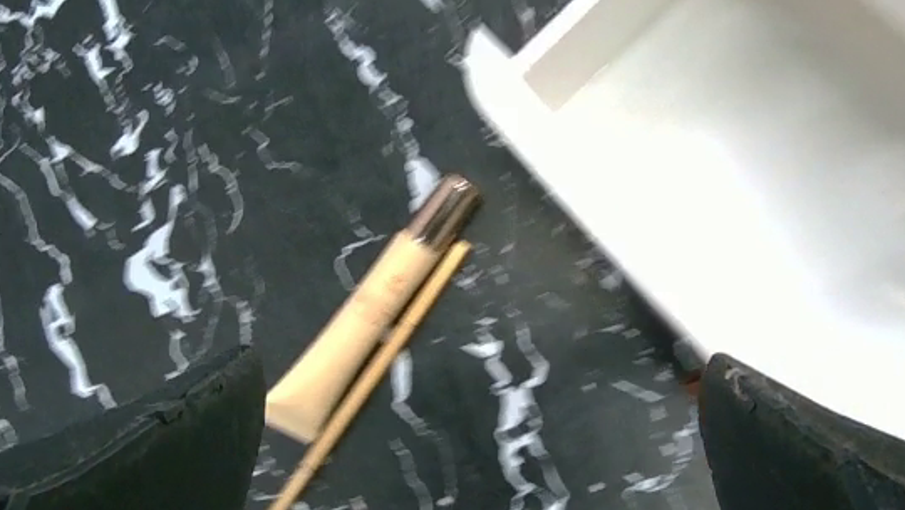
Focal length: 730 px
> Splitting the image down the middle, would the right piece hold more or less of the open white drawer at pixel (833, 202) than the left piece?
more
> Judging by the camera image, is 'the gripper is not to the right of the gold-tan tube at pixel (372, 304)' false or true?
false
